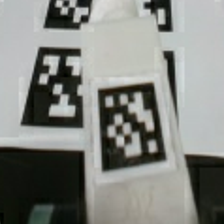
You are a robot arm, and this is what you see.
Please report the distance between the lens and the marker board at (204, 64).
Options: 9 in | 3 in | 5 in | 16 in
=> 9 in
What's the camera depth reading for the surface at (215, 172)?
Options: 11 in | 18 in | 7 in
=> 7 in
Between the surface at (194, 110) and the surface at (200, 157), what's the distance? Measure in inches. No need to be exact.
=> 1 in
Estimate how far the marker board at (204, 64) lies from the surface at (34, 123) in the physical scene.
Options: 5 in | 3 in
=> 5 in
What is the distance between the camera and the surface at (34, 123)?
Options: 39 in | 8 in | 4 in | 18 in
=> 8 in
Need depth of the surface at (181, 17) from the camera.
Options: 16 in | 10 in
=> 10 in
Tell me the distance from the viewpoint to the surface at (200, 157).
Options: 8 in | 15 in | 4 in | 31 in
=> 8 in
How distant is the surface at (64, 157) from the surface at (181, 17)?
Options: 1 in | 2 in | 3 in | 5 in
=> 5 in
